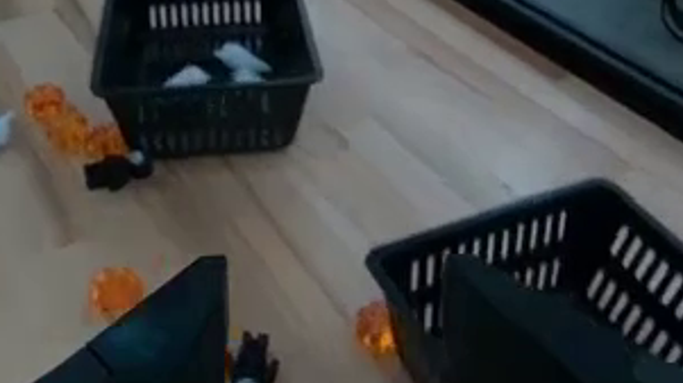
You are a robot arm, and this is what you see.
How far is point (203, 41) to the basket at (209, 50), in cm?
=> 1.2 centimeters
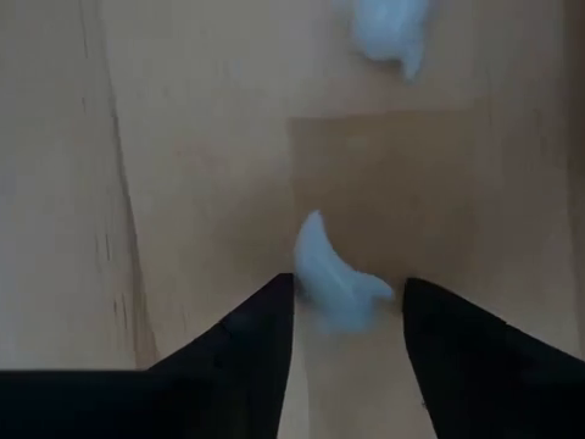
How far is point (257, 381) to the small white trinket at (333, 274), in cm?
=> 4.4 centimeters
